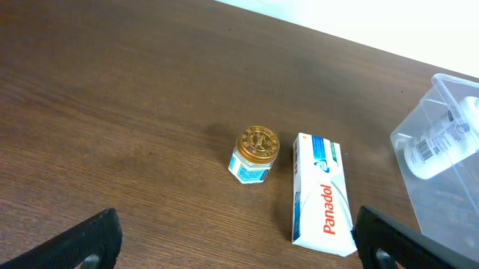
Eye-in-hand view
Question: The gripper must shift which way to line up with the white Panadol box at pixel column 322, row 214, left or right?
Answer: For the white Panadol box, it's right.

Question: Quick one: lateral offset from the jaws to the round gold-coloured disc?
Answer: 17 millimetres to the right, more or less.

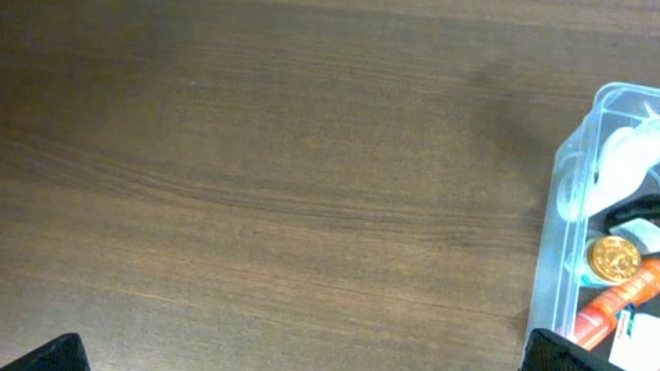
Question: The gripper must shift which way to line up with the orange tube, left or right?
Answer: For the orange tube, it's right.

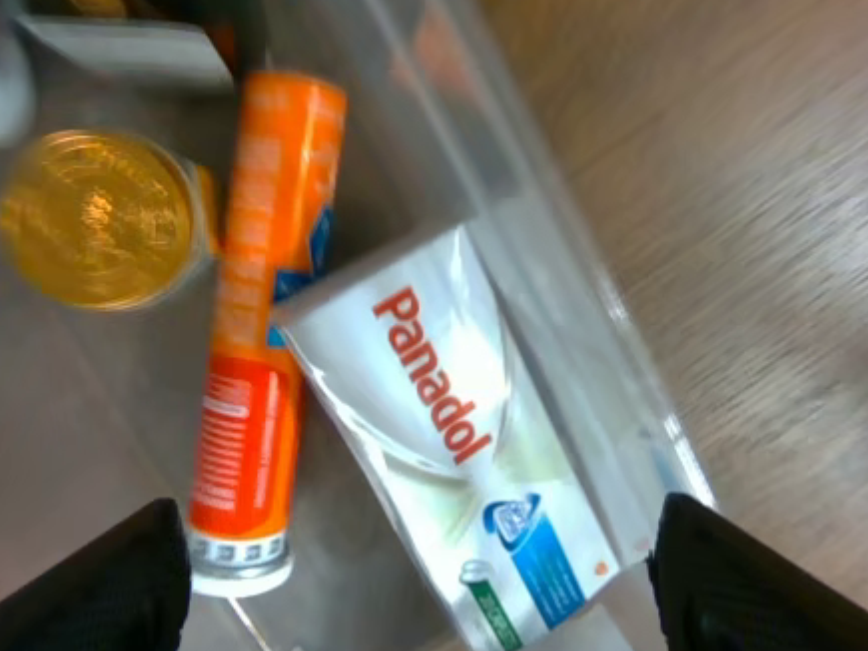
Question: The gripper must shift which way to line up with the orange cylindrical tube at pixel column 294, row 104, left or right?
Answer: For the orange cylindrical tube, it's left.

